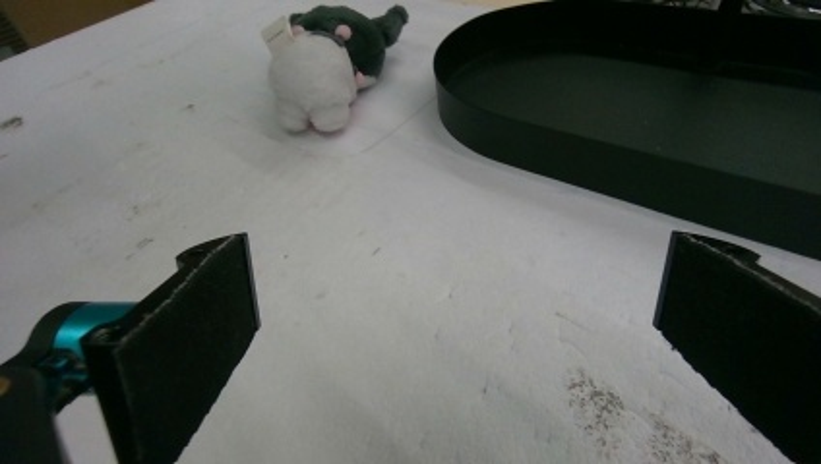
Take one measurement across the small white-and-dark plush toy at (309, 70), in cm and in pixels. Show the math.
Actual size ~ 5.5 cm
Edges: (305, 31), (317, 129)
Size in pixels = sqrt((317 - 305)**2 + (129 - 31)**2) = 99 px
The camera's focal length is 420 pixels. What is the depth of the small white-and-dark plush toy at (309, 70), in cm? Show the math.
Depth = focal length * actual size / size in pixels = 420 * 5.5 / 99 = 23.3 cm
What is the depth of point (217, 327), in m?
0.076
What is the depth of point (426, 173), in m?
0.232
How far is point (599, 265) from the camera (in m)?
0.176
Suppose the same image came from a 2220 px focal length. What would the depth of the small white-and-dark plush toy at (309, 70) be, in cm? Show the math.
Depth = focal length * actual size / size in pixels = 2220 * 5.5 / 99 = 123.3 cm
